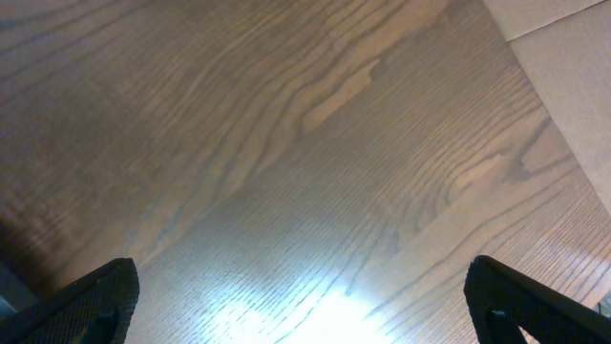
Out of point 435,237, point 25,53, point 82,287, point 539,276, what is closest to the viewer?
point 82,287

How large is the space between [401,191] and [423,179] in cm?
3.2

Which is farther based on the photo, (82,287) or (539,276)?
(539,276)

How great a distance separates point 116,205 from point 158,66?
14.8 cm

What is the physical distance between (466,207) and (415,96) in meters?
0.154

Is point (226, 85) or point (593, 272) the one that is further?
point (593, 272)

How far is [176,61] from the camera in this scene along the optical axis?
31.5 centimetres

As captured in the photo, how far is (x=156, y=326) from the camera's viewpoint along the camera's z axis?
1.069 feet

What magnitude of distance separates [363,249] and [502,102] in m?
0.257

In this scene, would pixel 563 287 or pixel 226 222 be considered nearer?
pixel 226 222

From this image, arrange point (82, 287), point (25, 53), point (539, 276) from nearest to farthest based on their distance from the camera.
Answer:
1. point (82, 287)
2. point (25, 53)
3. point (539, 276)

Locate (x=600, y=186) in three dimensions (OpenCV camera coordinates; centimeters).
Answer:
(40.6, 2.2, 41.9)

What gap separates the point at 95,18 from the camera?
29.8cm

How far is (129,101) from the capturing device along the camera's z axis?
1.012 feet

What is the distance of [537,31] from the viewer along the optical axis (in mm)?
348

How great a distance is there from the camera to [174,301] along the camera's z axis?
0.328 meters

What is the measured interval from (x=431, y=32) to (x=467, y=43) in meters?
0.050

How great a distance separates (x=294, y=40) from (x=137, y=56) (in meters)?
0.161

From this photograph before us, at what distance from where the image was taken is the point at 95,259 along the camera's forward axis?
1.021ft

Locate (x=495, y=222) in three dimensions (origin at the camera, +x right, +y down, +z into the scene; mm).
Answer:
(250, 67, 398)

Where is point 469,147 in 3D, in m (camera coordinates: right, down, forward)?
(0.208, -0.029, 0.384)

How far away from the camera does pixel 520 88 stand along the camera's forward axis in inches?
15.50

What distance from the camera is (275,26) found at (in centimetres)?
33.1
